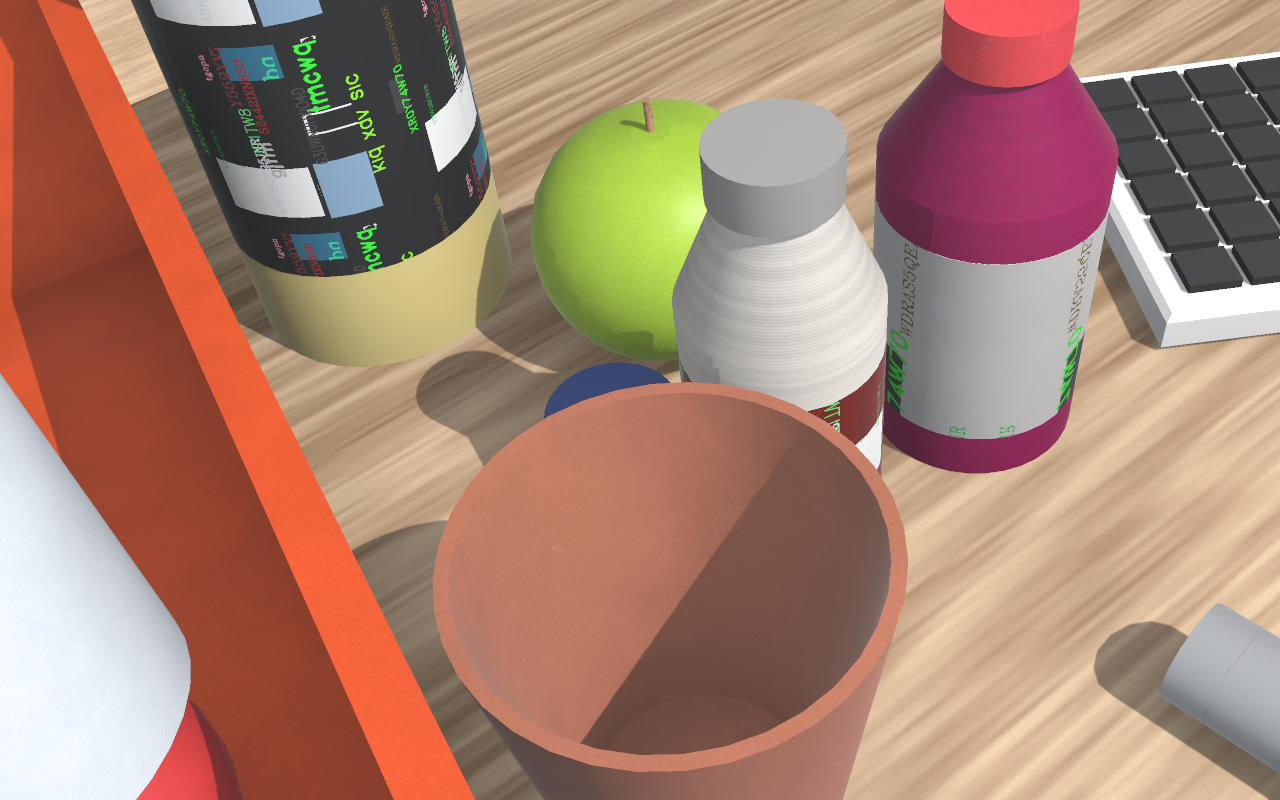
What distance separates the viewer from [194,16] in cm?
34.1

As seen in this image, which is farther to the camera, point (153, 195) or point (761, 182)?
point (153, 195)

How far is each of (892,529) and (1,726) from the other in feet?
0.522

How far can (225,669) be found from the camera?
0.352 m

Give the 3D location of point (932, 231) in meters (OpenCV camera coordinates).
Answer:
(0.071, -0.041, 0.318)

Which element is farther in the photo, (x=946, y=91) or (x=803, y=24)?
(x=803, y=24)

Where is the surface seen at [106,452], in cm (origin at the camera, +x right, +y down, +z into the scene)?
(-17.0, 1.7, 41.4)

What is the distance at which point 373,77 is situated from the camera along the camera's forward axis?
362mm

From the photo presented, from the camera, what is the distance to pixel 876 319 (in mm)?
283

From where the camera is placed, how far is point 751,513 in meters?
0.284

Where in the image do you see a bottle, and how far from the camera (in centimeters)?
(990, 237), 31.1 centimeters

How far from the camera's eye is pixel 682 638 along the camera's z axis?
316mm

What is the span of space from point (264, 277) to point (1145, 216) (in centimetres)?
28.5

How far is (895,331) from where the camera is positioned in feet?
1.157

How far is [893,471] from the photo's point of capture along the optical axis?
0.378 meters

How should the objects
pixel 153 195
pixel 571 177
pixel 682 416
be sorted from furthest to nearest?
pixel 571 177 > pixel 153 195 > pixel 682 416

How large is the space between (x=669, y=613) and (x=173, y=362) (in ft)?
0.720
